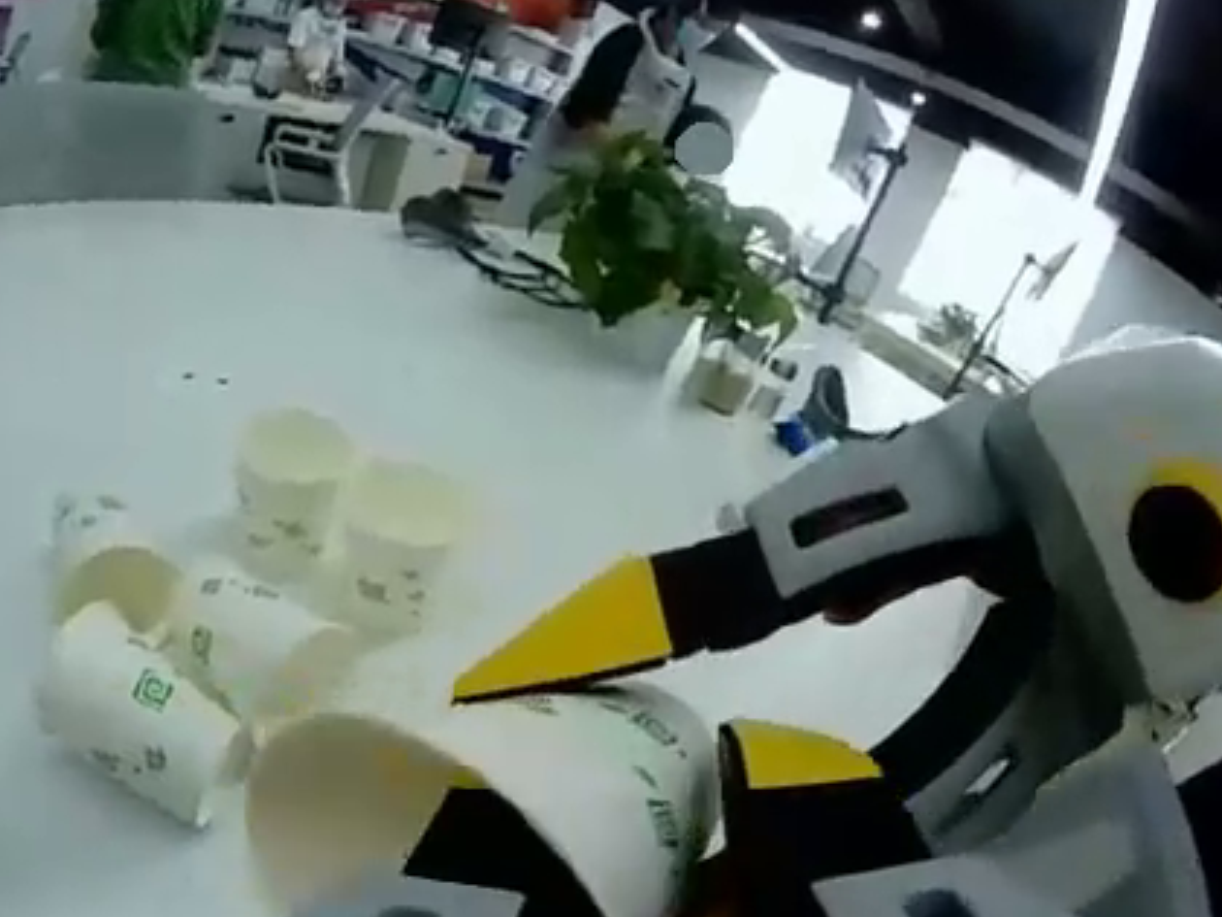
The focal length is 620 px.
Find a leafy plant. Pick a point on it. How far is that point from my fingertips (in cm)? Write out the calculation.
Where the fingertips would meet: at (645, 675), depth ≈ 12.4 cm
Leafy plant: at (650, 237), depth ≈ 72.3 cm
Forward = object depth - fingertip depth = 72.3 - 12.4 = 59.9 cm
Right of the fingertips ≈ -0.6 cm
Down from the fingertips ≈ -29.4 cm
Total distance = √(forward² + right² + down²) = √(59.9² + (-0.6)² + (-29.4)²) = 66.7 cm
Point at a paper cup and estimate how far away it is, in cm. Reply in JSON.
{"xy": [196, 743], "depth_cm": 16.4}
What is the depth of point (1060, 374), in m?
0.102
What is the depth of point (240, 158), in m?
1.980
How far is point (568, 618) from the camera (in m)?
0.115
